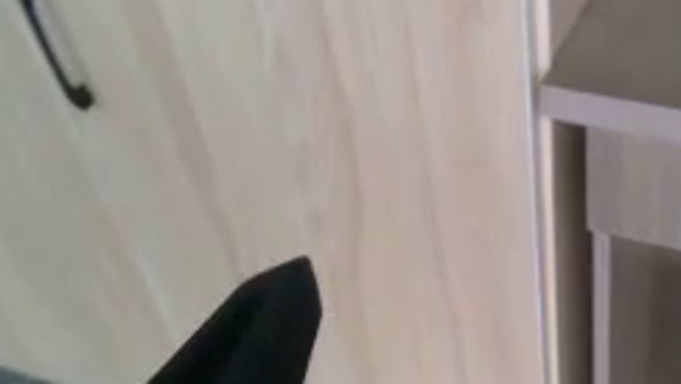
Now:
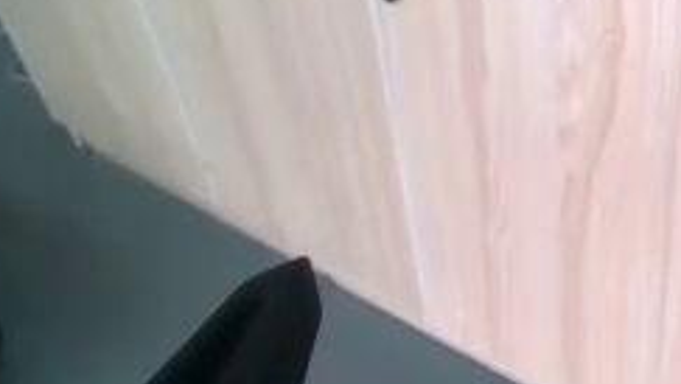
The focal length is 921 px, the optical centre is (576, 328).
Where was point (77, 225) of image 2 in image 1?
out of view
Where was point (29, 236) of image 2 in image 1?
out of view
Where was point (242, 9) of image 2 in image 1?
out of view
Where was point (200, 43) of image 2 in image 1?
out of view
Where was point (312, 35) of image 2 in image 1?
[6, 153]
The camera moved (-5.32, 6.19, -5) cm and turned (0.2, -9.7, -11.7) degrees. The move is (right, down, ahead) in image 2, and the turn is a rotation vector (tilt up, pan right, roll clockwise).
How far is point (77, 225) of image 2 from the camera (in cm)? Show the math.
In image 1: out of view, so can't triangulate
Depth ≈ 140.2 cm
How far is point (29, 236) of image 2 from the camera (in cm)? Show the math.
In image 1: out of view, so can't triangulate
Depth ≈ 139.2 cm
